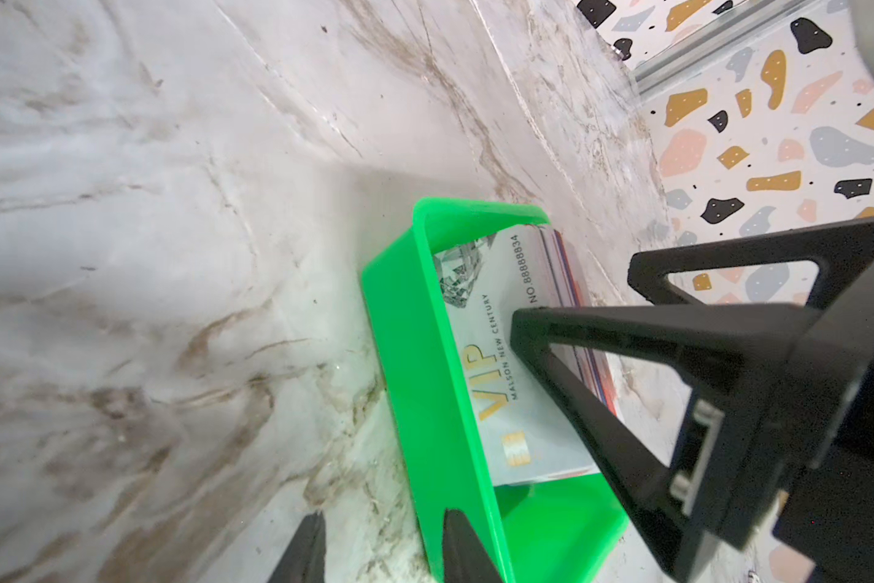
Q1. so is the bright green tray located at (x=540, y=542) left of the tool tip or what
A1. No.

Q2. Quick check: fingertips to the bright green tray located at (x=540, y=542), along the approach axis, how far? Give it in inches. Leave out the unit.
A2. 1.6

